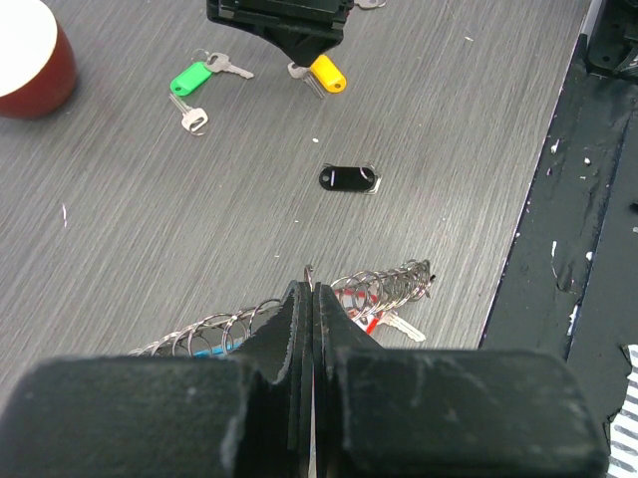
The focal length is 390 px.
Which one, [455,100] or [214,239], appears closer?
[214,239]

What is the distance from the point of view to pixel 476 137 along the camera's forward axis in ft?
1.148

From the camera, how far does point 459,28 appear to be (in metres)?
0.387

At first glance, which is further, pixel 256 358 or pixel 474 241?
pixel 474 241

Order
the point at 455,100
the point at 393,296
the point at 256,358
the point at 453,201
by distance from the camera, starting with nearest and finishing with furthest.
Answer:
the point at 256,358 < the point at 393,296 < the point at 453,201 < the point at 455,100

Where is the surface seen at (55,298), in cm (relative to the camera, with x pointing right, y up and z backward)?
(-22.7, -4.9, -33.2)

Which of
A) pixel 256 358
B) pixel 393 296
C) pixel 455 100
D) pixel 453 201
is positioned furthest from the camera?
pixel 455 100

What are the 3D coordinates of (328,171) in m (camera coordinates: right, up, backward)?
(0.008, 0.061, -0.347)

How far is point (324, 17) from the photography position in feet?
0.882

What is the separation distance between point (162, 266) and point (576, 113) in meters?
0.392

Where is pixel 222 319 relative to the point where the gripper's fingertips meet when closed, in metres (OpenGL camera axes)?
(-0.075, -0.045, -0.167)

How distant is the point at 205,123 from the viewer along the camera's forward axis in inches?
14.70

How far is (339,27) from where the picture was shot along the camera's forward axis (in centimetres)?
28.3

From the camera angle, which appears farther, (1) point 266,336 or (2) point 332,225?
(2) point 332,225

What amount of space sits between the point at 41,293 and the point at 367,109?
333mm

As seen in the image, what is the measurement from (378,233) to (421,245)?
0.120ft

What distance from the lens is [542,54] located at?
0.372m

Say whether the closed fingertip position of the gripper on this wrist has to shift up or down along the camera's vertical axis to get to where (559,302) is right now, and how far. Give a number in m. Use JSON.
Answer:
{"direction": "down", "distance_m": 0.029}

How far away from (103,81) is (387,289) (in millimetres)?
354

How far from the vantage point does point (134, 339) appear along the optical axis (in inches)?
12.50

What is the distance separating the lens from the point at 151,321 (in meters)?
0.321

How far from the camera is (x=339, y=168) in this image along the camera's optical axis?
1.134ft

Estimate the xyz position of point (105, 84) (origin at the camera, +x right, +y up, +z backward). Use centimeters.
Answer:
(-22.0, 16.1, -39.7)

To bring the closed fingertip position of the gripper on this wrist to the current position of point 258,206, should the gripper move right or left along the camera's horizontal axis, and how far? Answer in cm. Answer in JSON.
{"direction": "left", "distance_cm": 5.0}

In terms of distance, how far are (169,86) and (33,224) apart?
18.3 centimetres

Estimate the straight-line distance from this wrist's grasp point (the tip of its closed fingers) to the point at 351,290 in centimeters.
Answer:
16.5

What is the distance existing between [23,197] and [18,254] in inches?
2.22
